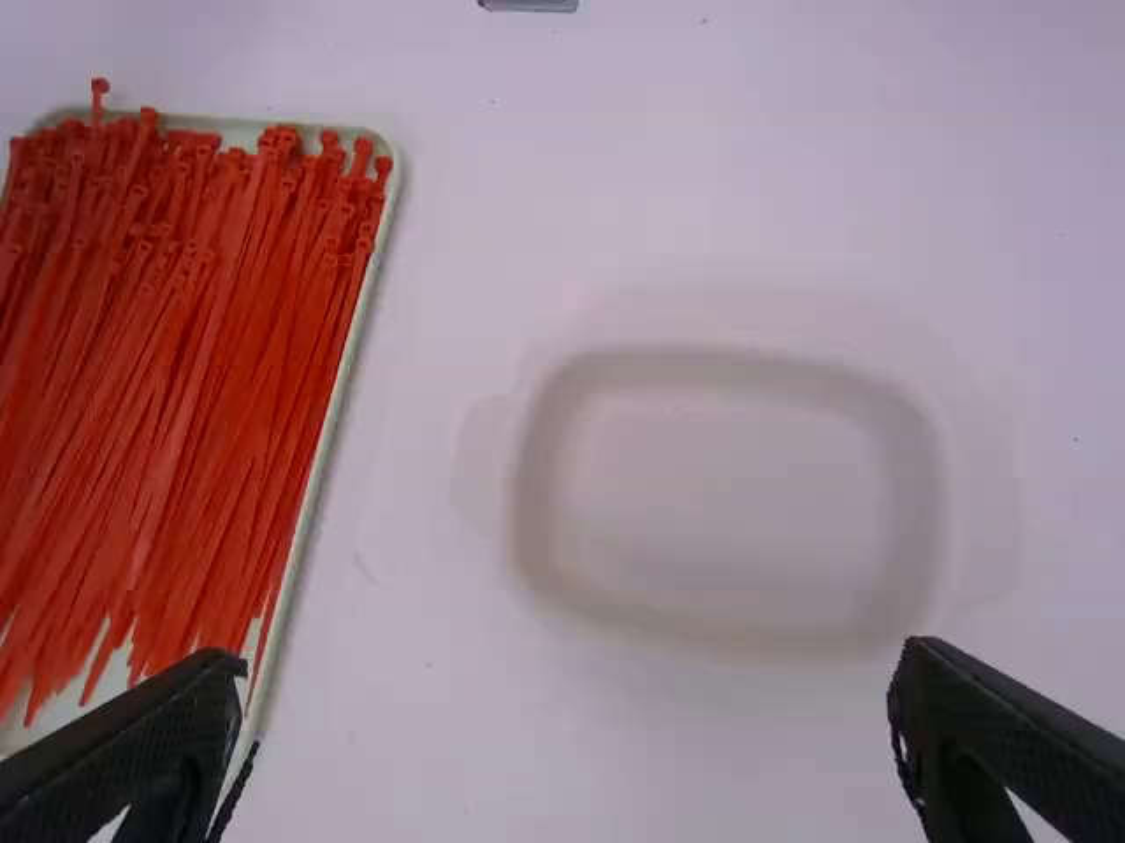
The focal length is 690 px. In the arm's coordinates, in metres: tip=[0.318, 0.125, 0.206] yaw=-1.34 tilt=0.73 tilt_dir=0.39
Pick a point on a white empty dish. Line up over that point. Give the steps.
White empty dish: at (730, 501)
Where the gripper would land: (642, 636)
Error right in the picture ≈ 0.043 m
Error up in the picture ≈ 0.063 m
Picture right, in the arm's axes = (cos(yaw), sin(yaw)) = (cos(-1.34), sin(-1.34)) = (0.229, -0.973)
Picture up, in the arm's axes = (-sin(yaw), cos(yaw)) = (0.973, 0.229)
Move = error right · picture right + error up · picture up = 0.043 · (0.229, -0.973) + 0.063 · (0.973, 0.229) = (0.071, -0.027) m
Goal = tip + move = (0.318, 0.125) + (0.071, -0.027) = (0.389, 0.098) m
Length of the move = √(0.071² + (-0.027)²) = 0.076 m
Lined up to begin with (within 0.02 m)? 0.076 ≥ 0.02, so no
